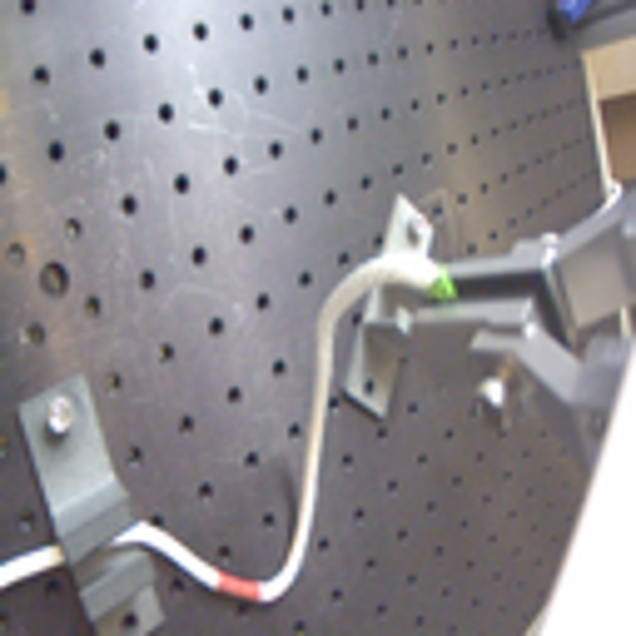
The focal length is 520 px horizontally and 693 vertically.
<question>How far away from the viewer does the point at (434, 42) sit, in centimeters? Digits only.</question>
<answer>31.3</answer>
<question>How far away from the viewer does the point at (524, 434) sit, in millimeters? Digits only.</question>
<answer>369</answer>
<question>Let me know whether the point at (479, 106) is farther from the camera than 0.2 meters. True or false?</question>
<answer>True</answer>
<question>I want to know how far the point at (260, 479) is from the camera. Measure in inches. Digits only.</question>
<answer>9.6</answer>
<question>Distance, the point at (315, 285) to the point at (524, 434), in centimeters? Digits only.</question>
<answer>20.3</answer>
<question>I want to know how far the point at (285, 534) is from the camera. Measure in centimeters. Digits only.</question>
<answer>25.2</answer>
